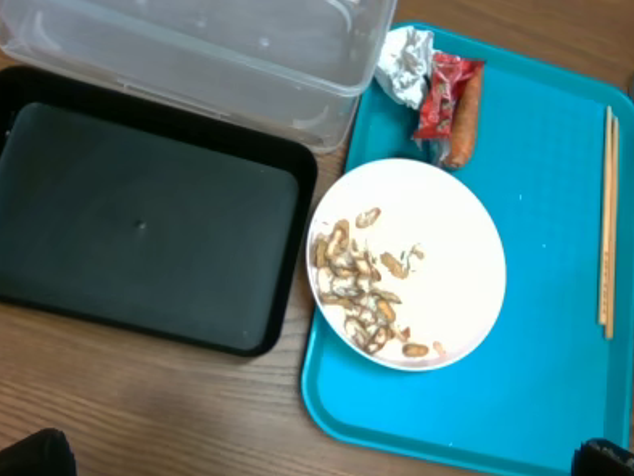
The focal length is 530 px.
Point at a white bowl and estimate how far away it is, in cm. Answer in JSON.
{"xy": [436, 216], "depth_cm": 47.7}
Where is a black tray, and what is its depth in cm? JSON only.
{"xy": [121, 209], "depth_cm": 44.1}
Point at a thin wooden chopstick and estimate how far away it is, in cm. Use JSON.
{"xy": [607, 153], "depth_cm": 54.7}
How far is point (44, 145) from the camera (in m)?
0.441
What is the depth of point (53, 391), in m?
0.402
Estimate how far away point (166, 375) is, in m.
0.420
